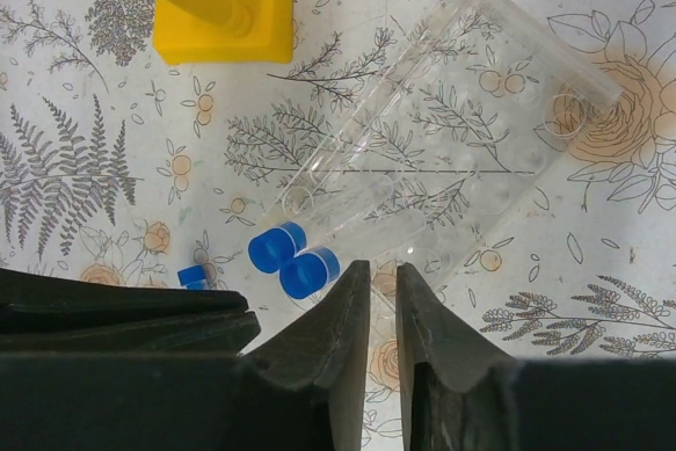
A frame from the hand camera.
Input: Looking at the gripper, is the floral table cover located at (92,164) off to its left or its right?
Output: That's left.
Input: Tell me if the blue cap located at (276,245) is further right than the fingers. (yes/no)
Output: no
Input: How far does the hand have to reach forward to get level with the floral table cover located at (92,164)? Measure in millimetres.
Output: About 131 millimetres, forward only.
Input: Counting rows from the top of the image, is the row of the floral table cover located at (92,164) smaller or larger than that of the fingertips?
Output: The row number is smaller for the floral table cover located at (92,164).
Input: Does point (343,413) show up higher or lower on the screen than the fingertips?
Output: In the picture, point (343,413) appears lower than the fingertips.
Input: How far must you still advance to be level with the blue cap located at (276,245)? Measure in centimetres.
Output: The blue cap located at (276,245) is 1.0 centimetres ahead.
